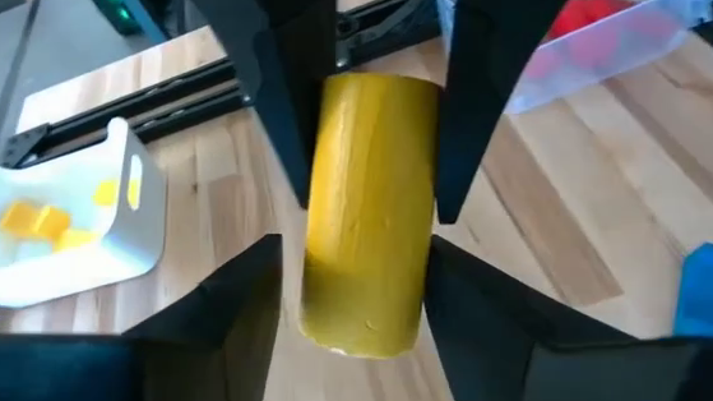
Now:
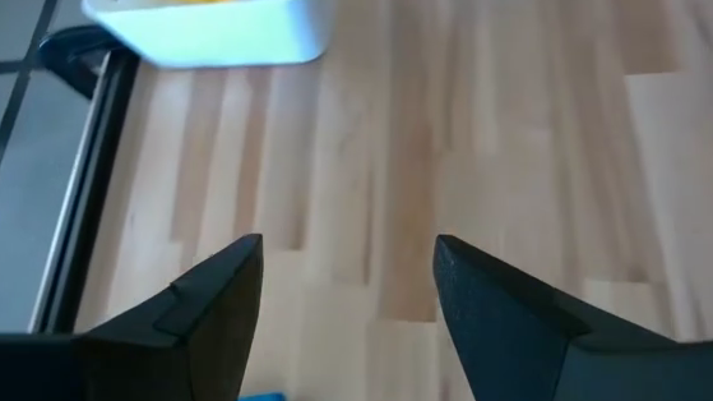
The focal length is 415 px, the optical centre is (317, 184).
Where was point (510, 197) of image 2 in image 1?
[326, 360]
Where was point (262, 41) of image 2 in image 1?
[94, 270]
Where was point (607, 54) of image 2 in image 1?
hidden
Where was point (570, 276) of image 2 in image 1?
out of view
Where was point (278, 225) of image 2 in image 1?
out of view
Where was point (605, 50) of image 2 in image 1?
hidden
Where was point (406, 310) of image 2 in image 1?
out of view
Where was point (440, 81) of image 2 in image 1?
hidden
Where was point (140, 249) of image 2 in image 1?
out of view
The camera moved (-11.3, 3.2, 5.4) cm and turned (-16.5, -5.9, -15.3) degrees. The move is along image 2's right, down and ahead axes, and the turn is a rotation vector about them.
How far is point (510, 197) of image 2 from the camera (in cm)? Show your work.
Same point in image 1: (326, 360)
Lens distortion: small
Corrected for the turn = (326, 360) rotated by (16.5, 5.9, 15.3) degrees = (338, 235)
Parallax in x = 338 - 510 = -172 px
Pixels from centre = 338 - 317 = 21 px
Depth = (focal length * move right - pixels from centre * move ahead) / parallax = (415 * (-11.3) - 21 * 5.4) / (-172) = (-4689.5 - 113.4) / (-172) = -4802.9 / (-172) = 27.9 cm
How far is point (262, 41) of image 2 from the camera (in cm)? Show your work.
Same point in image 1: (94, 270)
Lens distortion: small
Corrected for the turn = (94, 270) rotated by (16.5, 5.9, 15.3) degrees = (147, 96)
Parallax in x = 147 - 262 = -115 px
Pixels from centre = 147 - 317 = -170 px
Depth = (focal length * move right - pixels from centre * move ahead) / parallax = (415 * (-11.3) - (-170) * 5.4) / (-115) = (-4689.5 - (-918)) / (-115) = -3771.5 / (-115) = 32.8 cm
